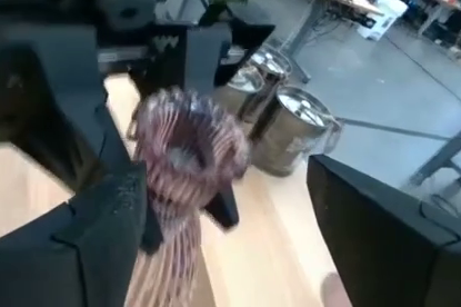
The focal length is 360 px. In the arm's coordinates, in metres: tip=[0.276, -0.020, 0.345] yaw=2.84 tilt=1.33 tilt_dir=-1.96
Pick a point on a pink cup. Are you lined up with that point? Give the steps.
Pink cup: pixel (186, 157)
Where the gripper would land, going straight down: (221, 181)
Gap right in the image ≈ -0.011 m
Gap up in the image ≈ 0.009 m
Image right, in the arm's axes = (cos(yaw), sin(yaw)) = (cos(2.84), sin(2.84)) = (-0.955, 0.297)
Image up, in the arm's axes = (-sin(yaw), cos(yaw)) = (-0.297, -0.955)
Move = gap right × image right + gap up × image up = -0.011 × (-0.955, 0.297) + 0.009 × (-0.297, -0.955) = (0.008, -0.012) m
New position = tip + move = (0.276, -0.020) + (0.008, -0.012) = (0.284, -0.032) m
Length of the move = √(0.008² + (-0.012)²) = 0.014 m
Lined up (within 0.02 m)? 0.014 < 0.02, so yes
